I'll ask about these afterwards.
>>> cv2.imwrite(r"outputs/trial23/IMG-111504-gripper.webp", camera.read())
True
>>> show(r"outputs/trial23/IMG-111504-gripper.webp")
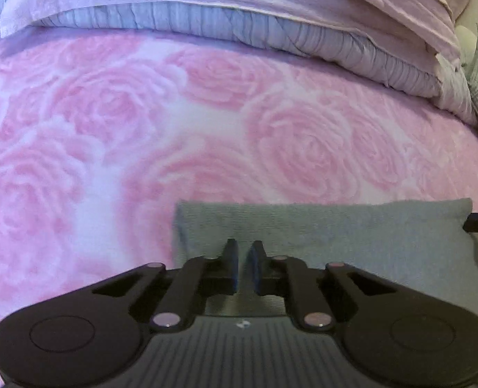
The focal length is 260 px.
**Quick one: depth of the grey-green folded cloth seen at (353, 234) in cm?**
about 20.1 cm

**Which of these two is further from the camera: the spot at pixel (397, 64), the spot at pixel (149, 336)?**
the spot at pixel (397, 64)

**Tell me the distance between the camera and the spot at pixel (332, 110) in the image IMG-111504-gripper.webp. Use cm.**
about 29.8 cm

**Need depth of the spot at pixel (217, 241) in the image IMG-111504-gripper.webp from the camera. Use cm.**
about 16.3 cm

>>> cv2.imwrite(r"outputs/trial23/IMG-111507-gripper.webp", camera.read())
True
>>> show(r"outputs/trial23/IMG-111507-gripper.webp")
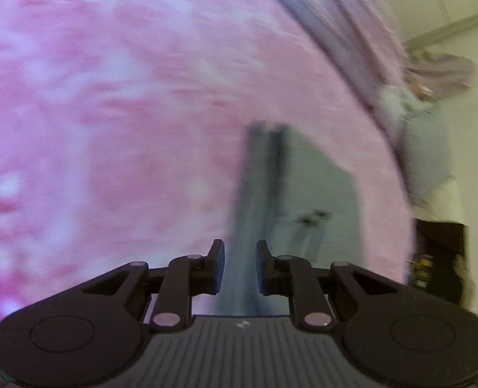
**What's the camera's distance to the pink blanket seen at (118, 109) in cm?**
about 18.4 cm

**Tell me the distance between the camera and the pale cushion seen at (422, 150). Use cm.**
about 88.6 cm

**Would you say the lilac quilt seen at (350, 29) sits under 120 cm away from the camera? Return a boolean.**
true

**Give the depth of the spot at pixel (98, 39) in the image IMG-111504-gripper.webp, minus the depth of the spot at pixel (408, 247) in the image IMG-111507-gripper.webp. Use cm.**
-59.7 cm

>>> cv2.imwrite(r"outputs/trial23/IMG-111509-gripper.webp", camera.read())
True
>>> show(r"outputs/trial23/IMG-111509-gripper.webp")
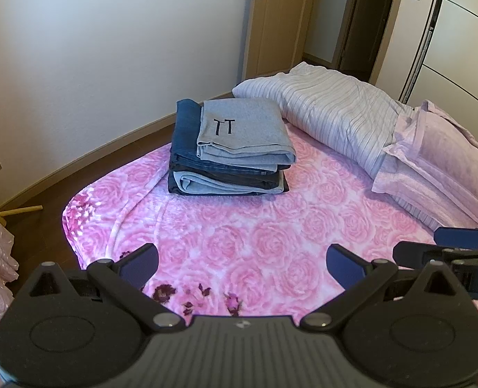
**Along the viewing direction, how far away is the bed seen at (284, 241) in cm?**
about 61.4 cm

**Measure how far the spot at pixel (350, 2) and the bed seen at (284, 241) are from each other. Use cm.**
about 312.0 cm

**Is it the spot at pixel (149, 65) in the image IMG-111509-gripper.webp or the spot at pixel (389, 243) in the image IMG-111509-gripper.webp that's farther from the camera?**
the spot at pixel (149, 65) in the image IMG-111509-gripper.webp

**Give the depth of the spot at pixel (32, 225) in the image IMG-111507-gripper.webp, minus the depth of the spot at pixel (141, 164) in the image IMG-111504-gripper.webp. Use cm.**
-6.4 cm

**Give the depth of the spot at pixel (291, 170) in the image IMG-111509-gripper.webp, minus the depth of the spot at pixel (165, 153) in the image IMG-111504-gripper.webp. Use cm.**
58.1 cm

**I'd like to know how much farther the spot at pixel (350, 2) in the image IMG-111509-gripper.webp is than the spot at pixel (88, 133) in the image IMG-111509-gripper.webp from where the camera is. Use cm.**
about 100.9 cm

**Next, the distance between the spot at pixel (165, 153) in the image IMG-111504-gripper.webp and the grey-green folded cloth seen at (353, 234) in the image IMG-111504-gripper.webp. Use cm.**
about 16.6 cm

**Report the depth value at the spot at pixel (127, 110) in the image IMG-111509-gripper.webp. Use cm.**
about 135.8 cm

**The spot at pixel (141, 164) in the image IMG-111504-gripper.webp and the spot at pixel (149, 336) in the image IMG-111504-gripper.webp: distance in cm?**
about 15.2 cm

